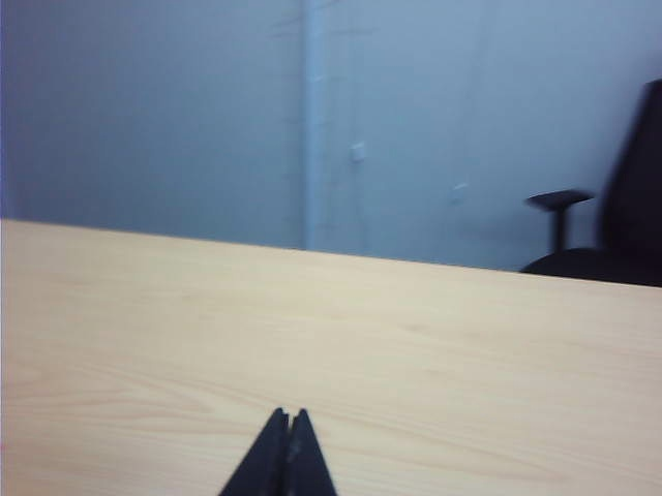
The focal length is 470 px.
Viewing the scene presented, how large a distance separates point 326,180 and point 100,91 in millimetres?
1034

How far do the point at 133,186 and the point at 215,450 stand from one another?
200.5cm

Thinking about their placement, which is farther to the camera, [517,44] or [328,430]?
[517,44]

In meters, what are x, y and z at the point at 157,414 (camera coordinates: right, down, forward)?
(-0.162, 0.153, 0.428)

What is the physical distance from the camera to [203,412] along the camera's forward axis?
1.412ft

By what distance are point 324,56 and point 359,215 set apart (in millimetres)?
638

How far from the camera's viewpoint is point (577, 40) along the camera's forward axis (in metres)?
1.554

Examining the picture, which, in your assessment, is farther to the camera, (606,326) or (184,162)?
(184,162)

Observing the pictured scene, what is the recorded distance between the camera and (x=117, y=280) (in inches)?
26.63

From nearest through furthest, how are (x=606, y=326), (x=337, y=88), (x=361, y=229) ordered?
(x=606, y=326) → (x=337, y=88) → (x=361, y=229)

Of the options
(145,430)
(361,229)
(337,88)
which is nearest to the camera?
(145,430)

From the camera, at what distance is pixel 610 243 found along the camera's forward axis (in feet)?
5.166

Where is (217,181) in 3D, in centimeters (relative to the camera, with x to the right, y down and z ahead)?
(-52.5, -28.7, 207.2)

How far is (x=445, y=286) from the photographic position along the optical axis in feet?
2.195

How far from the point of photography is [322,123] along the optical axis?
6.174 feet

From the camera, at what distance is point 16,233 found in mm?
850

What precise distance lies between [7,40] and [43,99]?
0.279 m

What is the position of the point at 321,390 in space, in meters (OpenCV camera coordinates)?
(-0.015, 0.141, 0.461)

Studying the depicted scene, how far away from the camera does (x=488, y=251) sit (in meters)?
1.880

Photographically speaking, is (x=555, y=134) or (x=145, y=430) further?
(x=555, y=134)

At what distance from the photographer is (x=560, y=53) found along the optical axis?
1.580 m

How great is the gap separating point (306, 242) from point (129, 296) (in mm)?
1468

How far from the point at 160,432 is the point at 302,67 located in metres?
1.637
